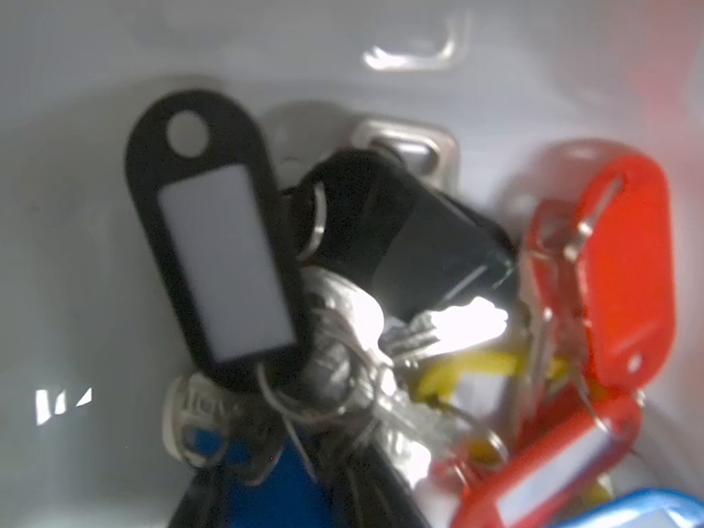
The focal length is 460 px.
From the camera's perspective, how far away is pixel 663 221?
95 mm

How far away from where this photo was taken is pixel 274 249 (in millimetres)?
76

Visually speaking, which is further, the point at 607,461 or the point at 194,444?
the point at 607,461

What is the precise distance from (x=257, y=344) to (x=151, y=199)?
2.9 centimetres

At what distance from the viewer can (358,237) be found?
3.34 inches

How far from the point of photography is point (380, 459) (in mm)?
92

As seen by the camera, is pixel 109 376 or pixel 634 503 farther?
pixel 634 503

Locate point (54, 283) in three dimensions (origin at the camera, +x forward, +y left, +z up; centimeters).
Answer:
(8.3, 5.7, -0.4)

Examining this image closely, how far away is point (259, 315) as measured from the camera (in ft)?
0.26

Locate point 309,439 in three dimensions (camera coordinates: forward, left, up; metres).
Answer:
(0.089, 0.009, -0.030)

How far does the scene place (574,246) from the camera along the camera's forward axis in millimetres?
93

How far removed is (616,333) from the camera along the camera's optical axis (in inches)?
3.93

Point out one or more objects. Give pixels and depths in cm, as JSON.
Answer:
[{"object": "dark-blue tag", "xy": [276, 526], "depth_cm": 8.7}]

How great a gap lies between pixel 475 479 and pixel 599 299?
44mm

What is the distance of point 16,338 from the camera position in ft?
0.27

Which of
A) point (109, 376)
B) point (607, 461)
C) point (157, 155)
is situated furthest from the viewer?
point (607, 461)

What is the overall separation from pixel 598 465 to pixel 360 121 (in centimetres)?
8.5

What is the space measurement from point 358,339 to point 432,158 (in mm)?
35
